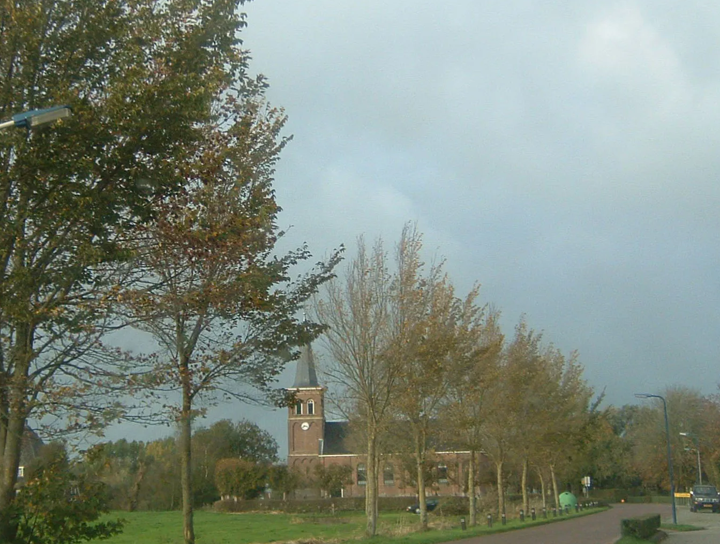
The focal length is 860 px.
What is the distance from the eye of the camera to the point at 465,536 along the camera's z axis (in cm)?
3222

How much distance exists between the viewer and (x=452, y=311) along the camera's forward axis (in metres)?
34.2

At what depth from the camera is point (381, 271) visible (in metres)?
32.6

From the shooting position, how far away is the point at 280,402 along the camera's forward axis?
18817 mm

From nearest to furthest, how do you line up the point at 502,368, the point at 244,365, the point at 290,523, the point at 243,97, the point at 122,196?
the point at 122,196 → the point at 243,97 → the point at 244,365 → the point at 502,368 → the point at 290,523

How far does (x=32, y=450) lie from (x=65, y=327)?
3.64 m

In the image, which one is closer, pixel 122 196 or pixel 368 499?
pixel 122 196

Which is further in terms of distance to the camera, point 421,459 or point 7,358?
point 421,459

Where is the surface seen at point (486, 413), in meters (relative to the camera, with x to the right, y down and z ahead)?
(6.25, 6.97, 42.85)

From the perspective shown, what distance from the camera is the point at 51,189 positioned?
39.8 ft

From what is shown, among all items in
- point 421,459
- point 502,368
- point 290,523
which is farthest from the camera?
point 290,523

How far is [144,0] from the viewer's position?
13.3m

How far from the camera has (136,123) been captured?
38.8ft

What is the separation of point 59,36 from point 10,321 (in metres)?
4.32

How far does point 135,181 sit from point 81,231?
43.8 inches

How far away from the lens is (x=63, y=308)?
41.9ft

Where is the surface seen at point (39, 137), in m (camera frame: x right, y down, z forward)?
(-4.49, -1.88, 11.83)

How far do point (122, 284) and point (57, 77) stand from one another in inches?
131

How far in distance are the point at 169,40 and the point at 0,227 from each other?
3859 mm

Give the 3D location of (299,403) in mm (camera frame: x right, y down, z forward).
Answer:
(-1417, 3099, 20178)

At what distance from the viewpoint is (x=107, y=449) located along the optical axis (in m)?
14.7

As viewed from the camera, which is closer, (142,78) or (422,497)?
(142,78)

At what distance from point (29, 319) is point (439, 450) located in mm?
33352
